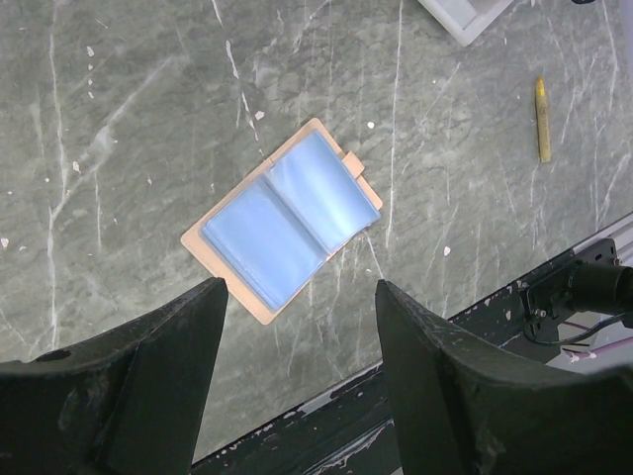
camera depth of the point at <169, 307>:
109 mm
the point at <572, 129> camera range:
518 mm
depth at the point at <164, 402>:
92 mm
estimated depth of the point at <119, 399>:
71 mm
which nearer the point at <481, 281> or the point at <335, 427>:
the point at <335, 427>
the point at <523, 36> distance to camera:
470 mm
measured distance the point at <523, 36> to the point at <335, 427>:
500 mm
